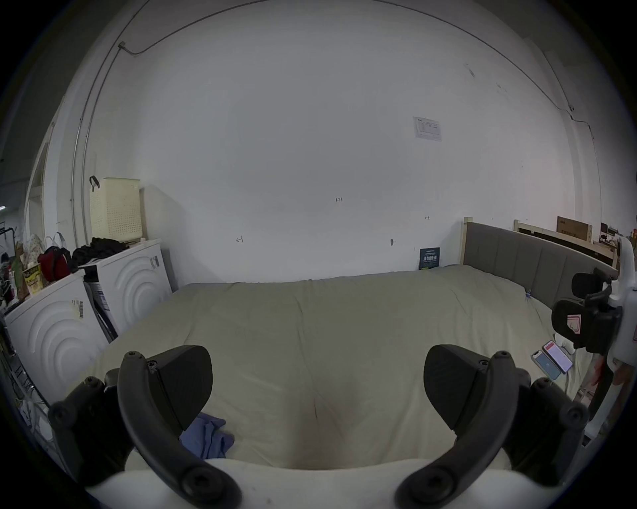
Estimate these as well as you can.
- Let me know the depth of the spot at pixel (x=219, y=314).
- 29.0 inches.
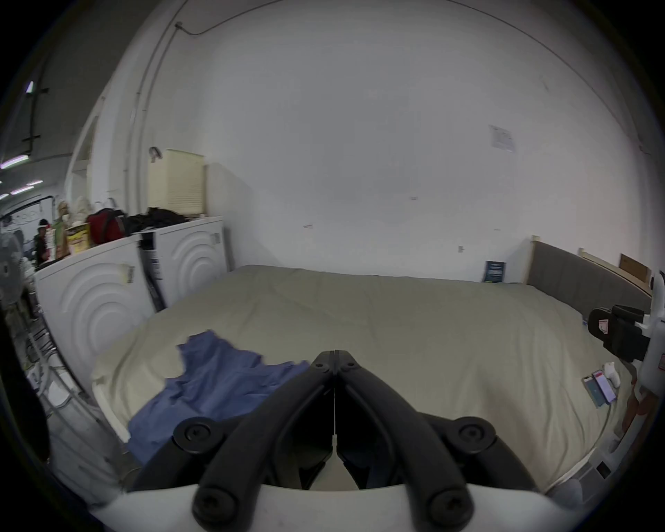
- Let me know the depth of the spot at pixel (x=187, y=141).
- 49.8 inches.
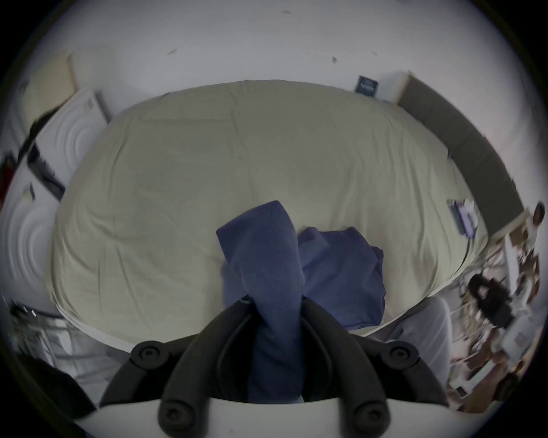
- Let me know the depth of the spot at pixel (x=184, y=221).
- 10.9 inches.
